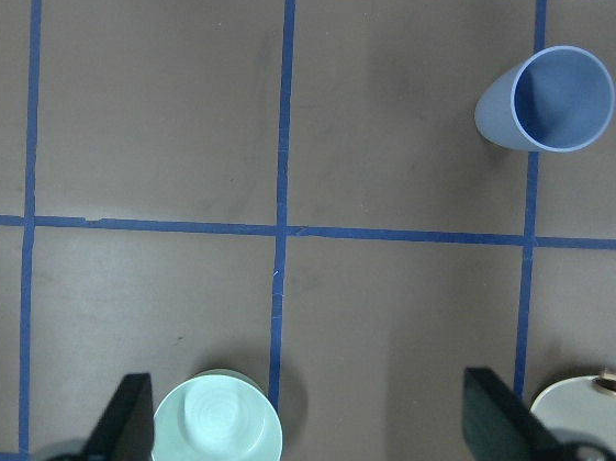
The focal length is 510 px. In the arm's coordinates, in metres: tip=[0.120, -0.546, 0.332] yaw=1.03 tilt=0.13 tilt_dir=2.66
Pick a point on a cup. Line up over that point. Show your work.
Cup: at (551, 104)
Where the gripper would land: (285, 267)
Gap right in the picture ≈ 0.239 m
Gap up in the picture ≈ 0.144 m
Picture right, in the arm's axes = (cos(yaw), sin(yaw)) = (cos(1.03), sin(1.03)) = (0.515, 0.857)
Picture up, in the arm's axes = (-sin(yaw), cos(yaw)) = (-0.857, 0.515)
Move = gap right · picture right + gap up · picture up = 0.239 · (0.515, 0.857) + 0.144 · (-0.857, 0.515) = (0.000, 0.279) m
Goal = tip + move = (0.120, -0.546) + (0.000, 0.279) = (0.120, -0.267) m
Distance to move = √(0.000² + 0.279²) = 0.279 m
Lined up before the move (within 0.02 m)? 0.279 ≥ 0.02, so no
